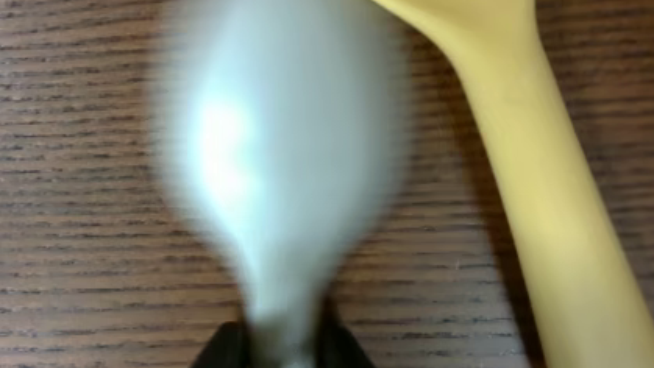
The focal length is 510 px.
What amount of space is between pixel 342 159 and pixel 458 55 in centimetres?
2.6

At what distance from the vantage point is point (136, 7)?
0.081 metres

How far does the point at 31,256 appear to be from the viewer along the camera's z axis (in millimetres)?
93

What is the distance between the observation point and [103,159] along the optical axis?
0.088 m

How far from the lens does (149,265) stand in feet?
0.309

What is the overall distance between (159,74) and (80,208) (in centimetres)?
3.0

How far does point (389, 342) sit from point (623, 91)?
0.201ft

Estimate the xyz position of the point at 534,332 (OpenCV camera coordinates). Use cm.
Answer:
(4.0, 2.8, 10.2)

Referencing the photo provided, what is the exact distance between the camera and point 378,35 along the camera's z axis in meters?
0.084

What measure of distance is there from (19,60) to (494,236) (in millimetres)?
90

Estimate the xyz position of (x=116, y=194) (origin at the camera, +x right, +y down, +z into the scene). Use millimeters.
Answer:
(-39, 2, 90)

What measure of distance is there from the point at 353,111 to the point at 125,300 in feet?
0.185

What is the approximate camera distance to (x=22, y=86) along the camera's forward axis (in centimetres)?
8.4

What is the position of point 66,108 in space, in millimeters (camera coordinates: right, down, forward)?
(-46, -13, 85)

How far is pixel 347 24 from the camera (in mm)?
83

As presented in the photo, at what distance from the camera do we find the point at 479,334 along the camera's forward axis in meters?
0.101

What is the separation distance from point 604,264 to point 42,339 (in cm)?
10.3

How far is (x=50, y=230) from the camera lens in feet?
0.299
